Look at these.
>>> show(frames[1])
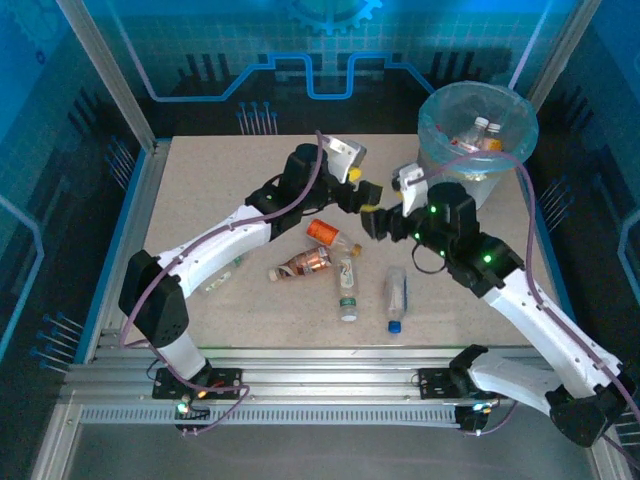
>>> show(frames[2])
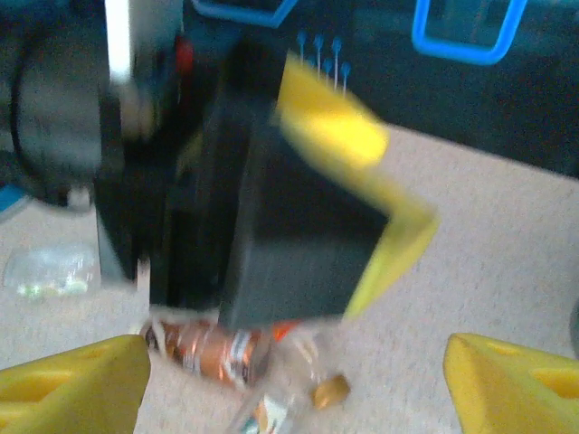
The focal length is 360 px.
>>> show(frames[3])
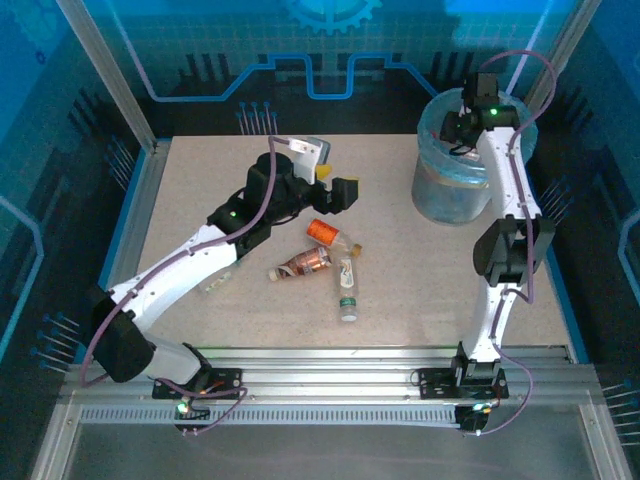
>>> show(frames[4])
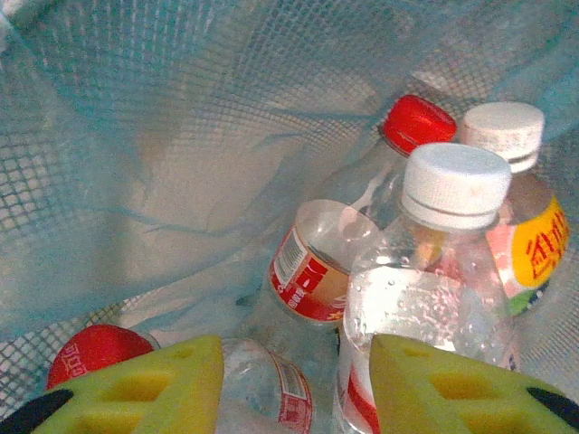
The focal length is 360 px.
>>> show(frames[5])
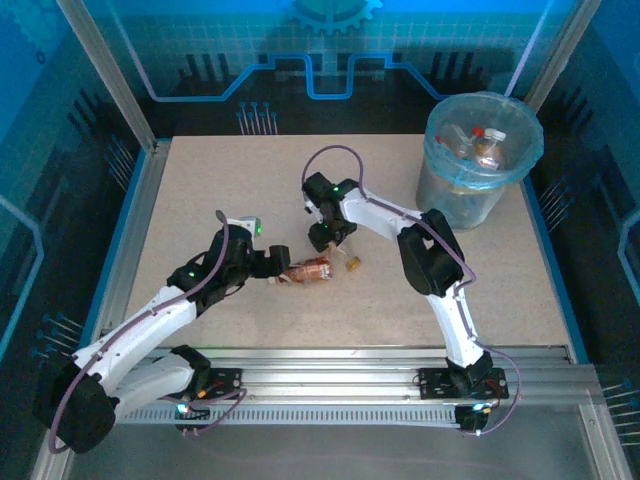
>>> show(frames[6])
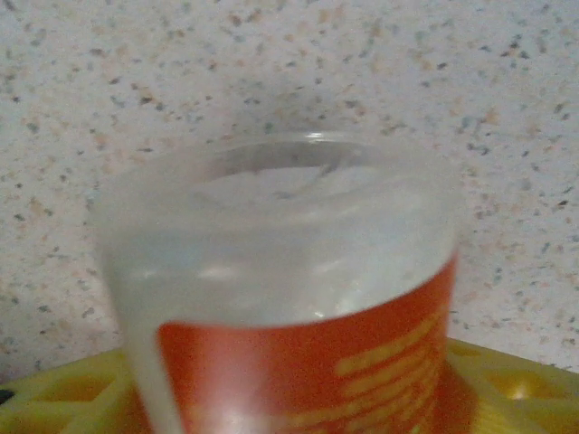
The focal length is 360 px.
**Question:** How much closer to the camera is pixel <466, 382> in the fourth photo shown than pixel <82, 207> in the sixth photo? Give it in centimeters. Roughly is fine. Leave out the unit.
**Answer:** 3

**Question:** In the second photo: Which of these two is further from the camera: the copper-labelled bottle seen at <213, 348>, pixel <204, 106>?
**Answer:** copper-labelled bottle seen at <213, 348>

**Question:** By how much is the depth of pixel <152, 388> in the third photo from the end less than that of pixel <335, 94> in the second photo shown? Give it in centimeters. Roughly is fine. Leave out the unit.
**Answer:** 9

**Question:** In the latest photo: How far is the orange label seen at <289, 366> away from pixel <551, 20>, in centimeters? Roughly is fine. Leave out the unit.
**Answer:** 11

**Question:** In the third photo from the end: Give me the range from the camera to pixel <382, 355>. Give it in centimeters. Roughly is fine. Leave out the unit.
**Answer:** 8

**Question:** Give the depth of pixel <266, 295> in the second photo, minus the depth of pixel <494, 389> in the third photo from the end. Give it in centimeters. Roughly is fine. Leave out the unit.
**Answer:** 3

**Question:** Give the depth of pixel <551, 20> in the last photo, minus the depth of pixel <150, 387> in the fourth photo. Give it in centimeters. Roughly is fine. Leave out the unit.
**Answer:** 2

